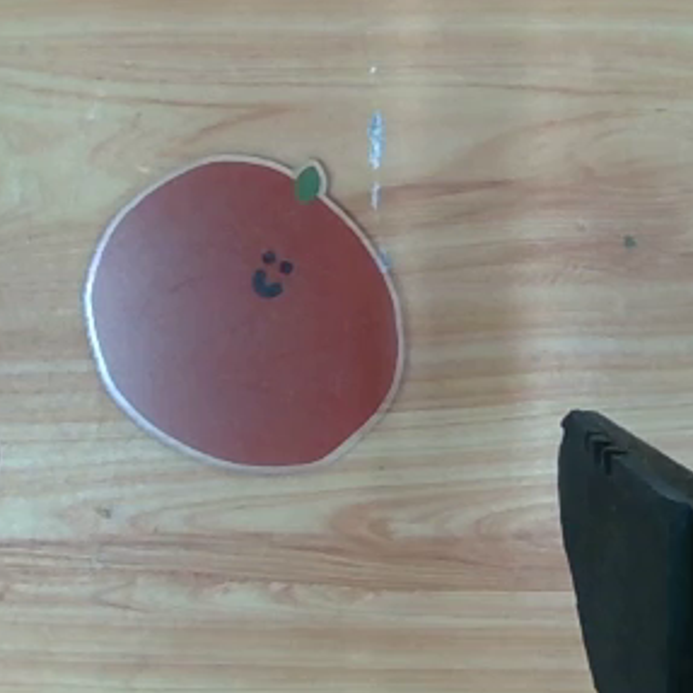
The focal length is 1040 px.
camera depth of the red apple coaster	28 centimeters
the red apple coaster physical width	8 centimeters
